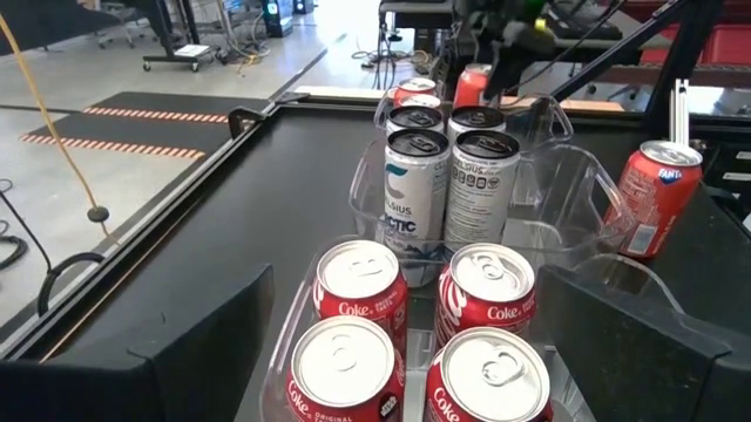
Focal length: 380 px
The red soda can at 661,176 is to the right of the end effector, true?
Yes
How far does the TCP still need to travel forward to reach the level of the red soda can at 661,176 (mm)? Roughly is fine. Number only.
267
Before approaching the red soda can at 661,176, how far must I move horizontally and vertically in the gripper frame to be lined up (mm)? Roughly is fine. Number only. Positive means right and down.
[268, 36]
